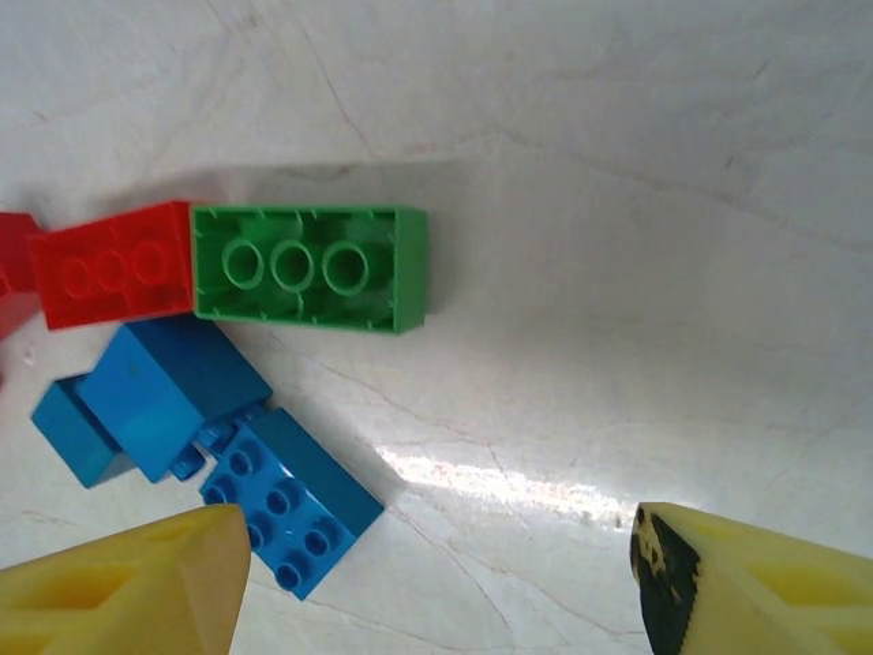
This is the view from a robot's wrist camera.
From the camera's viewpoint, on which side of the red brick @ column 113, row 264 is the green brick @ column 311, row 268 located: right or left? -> Right
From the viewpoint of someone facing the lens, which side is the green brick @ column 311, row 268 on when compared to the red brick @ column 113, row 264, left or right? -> Left
